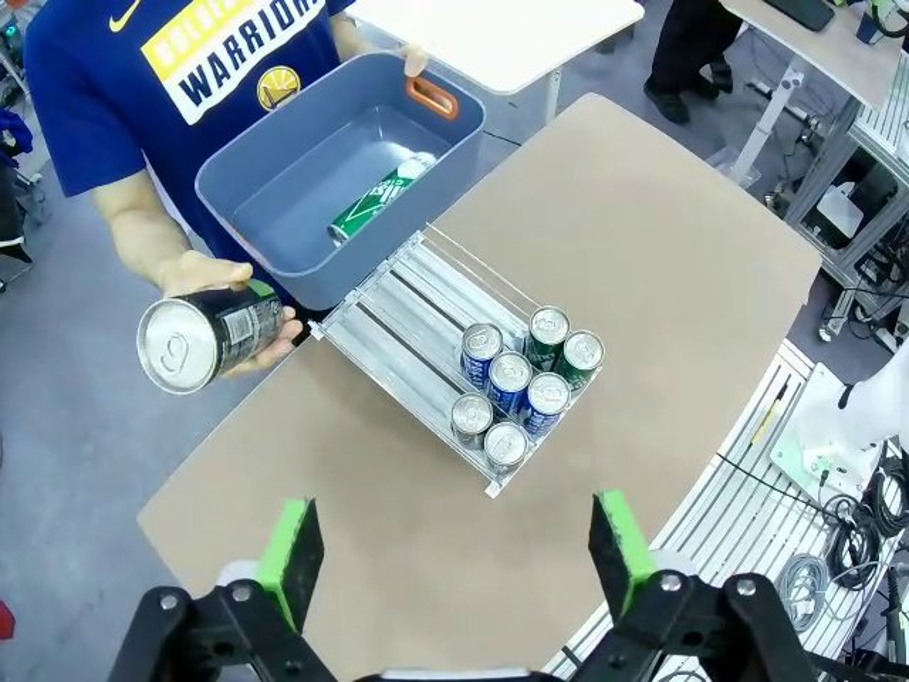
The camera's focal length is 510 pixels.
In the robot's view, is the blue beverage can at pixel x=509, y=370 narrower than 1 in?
No

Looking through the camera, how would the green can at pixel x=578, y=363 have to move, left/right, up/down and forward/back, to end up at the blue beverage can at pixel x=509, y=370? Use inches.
left: 3.4 / down: 0.3 / back: 0.0

